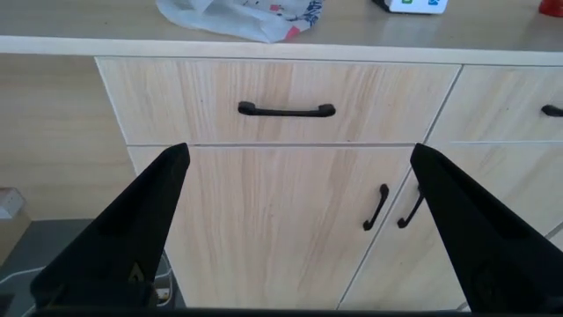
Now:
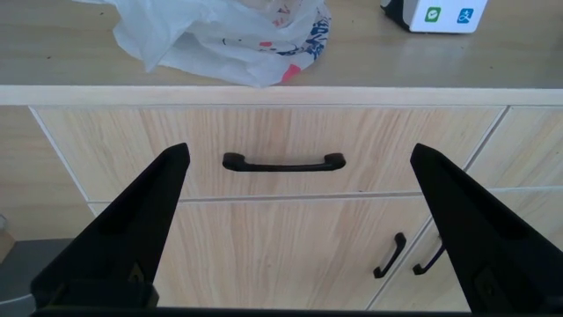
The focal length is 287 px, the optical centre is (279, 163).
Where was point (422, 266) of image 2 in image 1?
[405, 219]
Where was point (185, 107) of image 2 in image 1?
[211, 60]
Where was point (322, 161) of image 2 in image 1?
[316, 109]
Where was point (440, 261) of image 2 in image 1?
[419, 213]
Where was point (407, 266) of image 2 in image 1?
[392, 220]
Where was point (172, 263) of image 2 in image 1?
[190, 210]
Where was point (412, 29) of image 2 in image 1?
[391, 9]
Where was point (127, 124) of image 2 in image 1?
[166, 73]
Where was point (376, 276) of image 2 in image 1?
[366, 228]
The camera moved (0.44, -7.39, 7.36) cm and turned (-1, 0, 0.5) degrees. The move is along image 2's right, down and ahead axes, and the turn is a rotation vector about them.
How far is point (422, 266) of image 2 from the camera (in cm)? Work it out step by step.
In image 1: (405, 219)
Lens distortion: small
Corrected for the turn = (405, 219) rotated by (1, 0, -0.5) degrees = (405, 213)
Parallax in y = 213 - 266 = -53 px
Pixels from centre = 213 - 163 = 50 px
Depth = (focal length · move down - pixels from centre · move ahead) / parallax = (287 · (-7.39) - 50 · 7.36) / (-53) = (-2120.93 - 368) / (-53) = -2488.93 / (-53) = 47.0 cm
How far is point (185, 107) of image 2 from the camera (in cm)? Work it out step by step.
In image 1: (211, 60)
Lens distortion: small
Corrected for the turn = (211, 60) rotated by (1, 0, -0.5) degrees = (210, 55)
Parallax in y = 55 - 107 = -52 px
Pixels from centre = 55 - 163 = -108 px
Depth = (focal length · move down - pixels from centre · move ahead) / parallax = (287 · (-7.39) - (-108) · 7.36) / (-52) = (-2120.93 - (-794.88)) / (-52) = -1326.05 / (-52) = 25.5 cm
